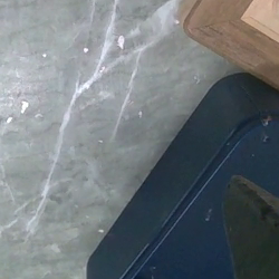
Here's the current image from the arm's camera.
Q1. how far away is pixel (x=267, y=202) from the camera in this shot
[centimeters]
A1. 11.5

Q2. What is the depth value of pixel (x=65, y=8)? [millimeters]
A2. 253

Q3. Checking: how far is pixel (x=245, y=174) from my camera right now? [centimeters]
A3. 31.0

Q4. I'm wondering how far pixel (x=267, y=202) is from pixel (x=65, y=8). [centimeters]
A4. 17.6

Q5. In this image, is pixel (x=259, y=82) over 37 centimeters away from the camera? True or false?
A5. False

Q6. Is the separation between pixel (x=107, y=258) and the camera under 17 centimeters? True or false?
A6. False

